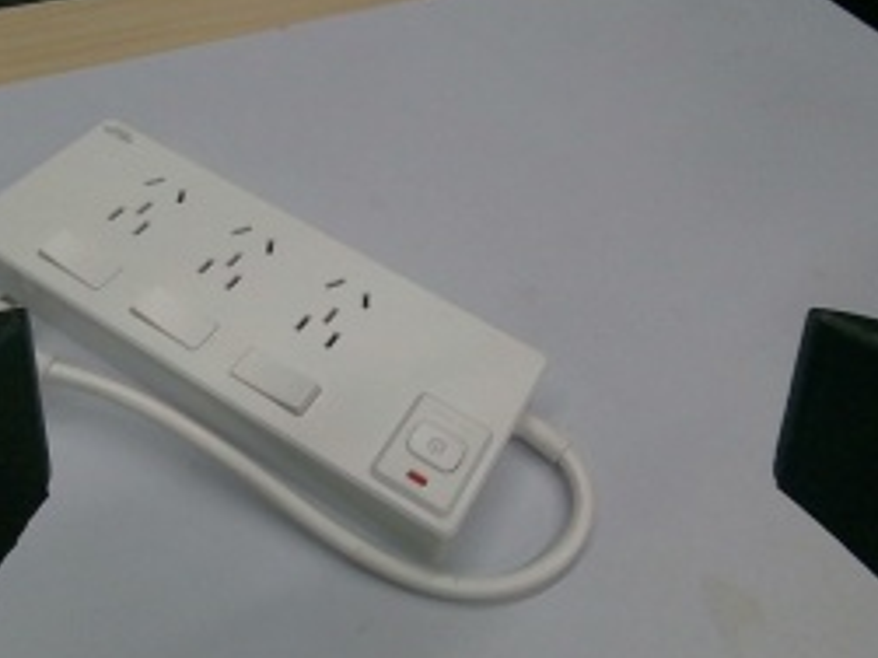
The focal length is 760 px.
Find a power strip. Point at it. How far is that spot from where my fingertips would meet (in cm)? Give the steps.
Where the fingertips would meet: at (428, 343), depth ≈ 11.2 cm
Power strip: at (351, 379), depth ≈ 26.4 cm
Ahead = object depth − fingertip depth = 26.4 − 11.2 = 15.2 cm
Right of the fingertips ≈ -1.3 cm
Down from the fingertips ≈ 1.5 cm
Total distance = √(ahead² + right² + down²) = √(15.2² + (-1.3)² + 1.5²) = 15.3 cm
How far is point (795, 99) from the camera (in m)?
0.46
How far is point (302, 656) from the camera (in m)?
0.23
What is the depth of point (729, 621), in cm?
25.5
